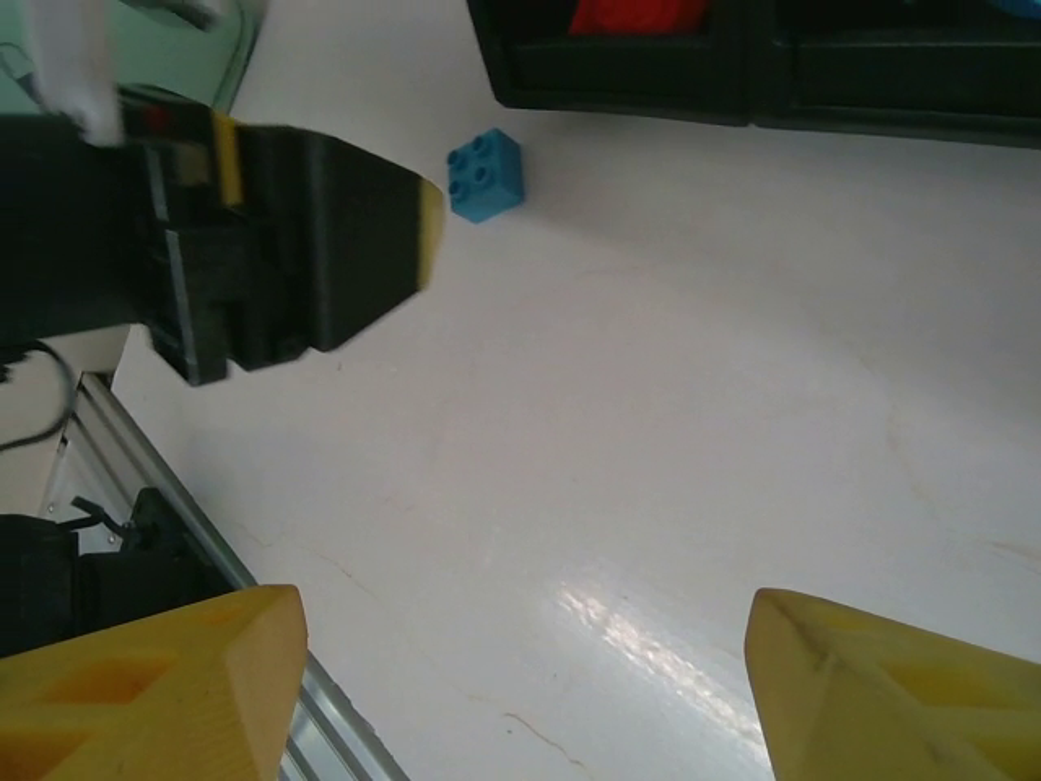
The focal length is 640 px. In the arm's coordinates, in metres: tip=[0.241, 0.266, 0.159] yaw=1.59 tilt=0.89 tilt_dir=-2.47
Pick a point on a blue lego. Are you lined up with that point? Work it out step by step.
Blue lego: pixel (487, 174)
Spot straight below the gripper: (794, 564)
Gap right in the image: about -0.118 m
Gap up in the image: about 0.171 m
Image right, in the arm's axes = (cos(yaw), sin(yaw)) = (cos(1.59), sin(1.59)) = (-0.019, 1.000)
Image up, in the arm's axes = (-sin(yaw), cos(yaw)) = (-1.000, -0.019)
Move = gap right * image right + gap up * image up = -0.118 * (-0.019, 1.000) + 0.171 * (-1.000, -0.019) = (-0.169, -0.121) m
New position = tip + move = (0.241, 0.266) + (-0.169, -0.121) = (0.072, 0.145) m
Distance to move = sqrt((-0.169)^2 + (-0.121)^2) = 0.208 m
Lined up (within 0.02 m)? 0.208 >= 0.02, so no
